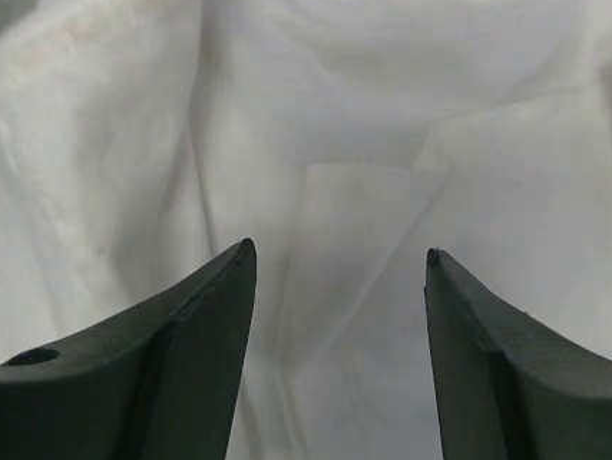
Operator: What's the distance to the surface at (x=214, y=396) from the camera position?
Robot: 0.116m
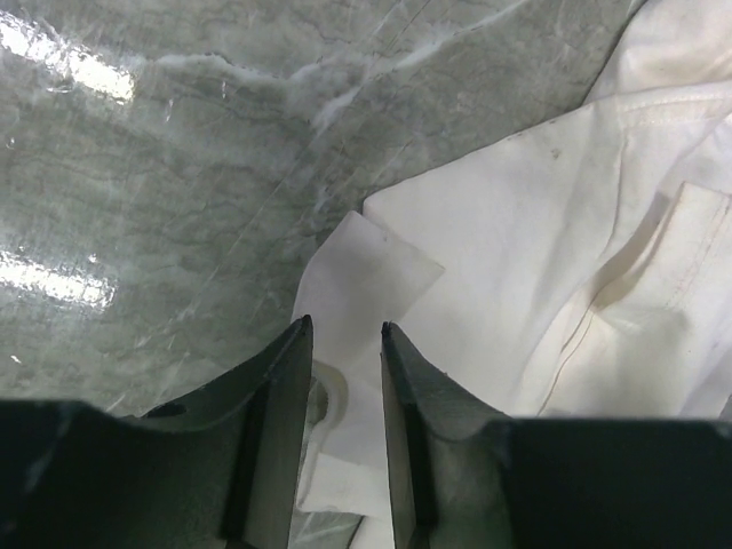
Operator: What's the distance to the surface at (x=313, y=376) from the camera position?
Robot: 0.189m
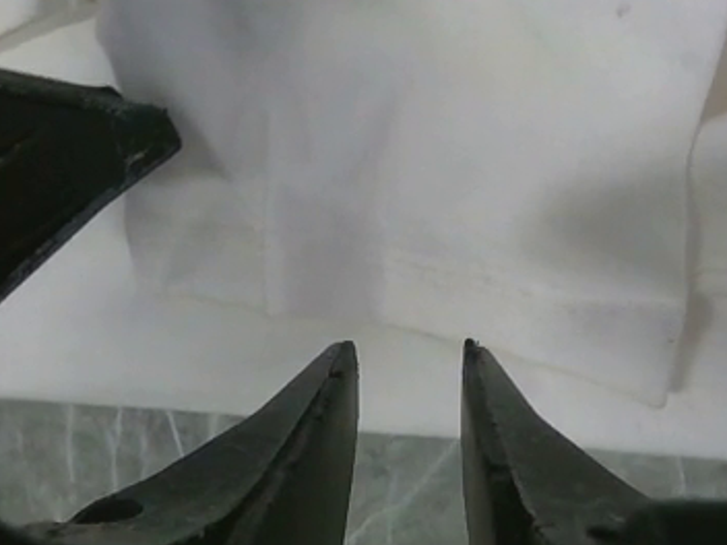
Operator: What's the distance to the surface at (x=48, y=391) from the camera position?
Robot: 0.342m
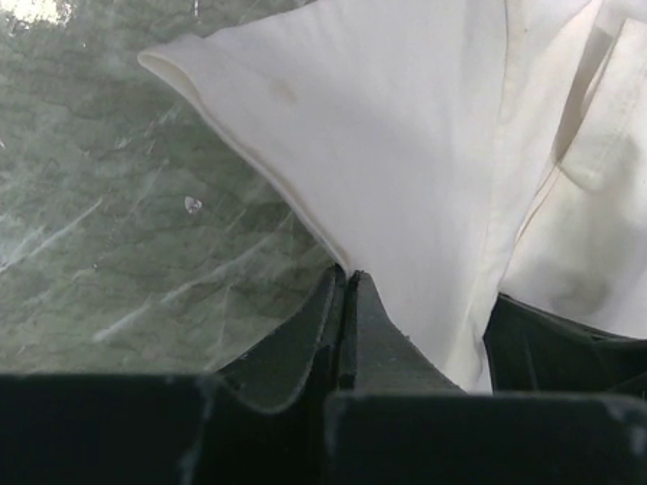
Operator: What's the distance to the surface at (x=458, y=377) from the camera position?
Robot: 0.297m
